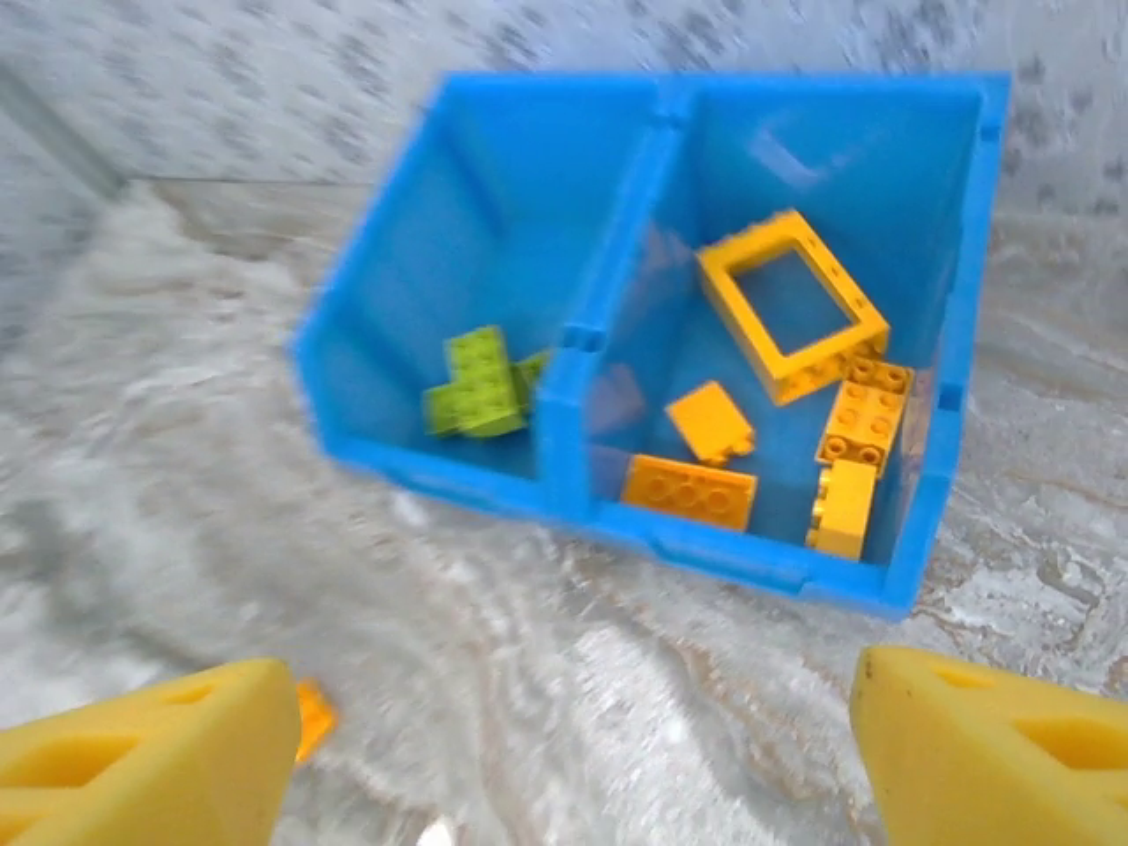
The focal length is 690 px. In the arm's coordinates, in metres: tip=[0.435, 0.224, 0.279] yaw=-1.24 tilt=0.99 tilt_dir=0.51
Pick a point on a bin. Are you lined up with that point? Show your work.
Bin: pixel (439, 230)
Going straight down, the gripper lands at: (724, 777)
Offset right in the picture ≈ -0.130 m
Offset up in the picture ≈ 0.305 m
Picture right, in the arm's axes = (cos(yaw), sin(yaw)) = (cos(-1.24), sin(-1.24)) = (0.325, -0.946)
Picture up, in the arm's axes = (-sin(yaw), cos(yaw)) = (0.946, 0.325)
Move = offset right · picture right + offset up · picture up = -0.130 · (0.325, -0.946) + 0.305 · (0.946, 0.325) = (0.246, 0.222) m
New position = tip + move = (0.435, 0.224) + (0.246, 0.222) = (0.681, 0.446) m
Distance to move = √(0.246² + 0.222²) = 0.331 m
Lined up (within 0.02 m)? 0.331 ≥ 0.02, so no
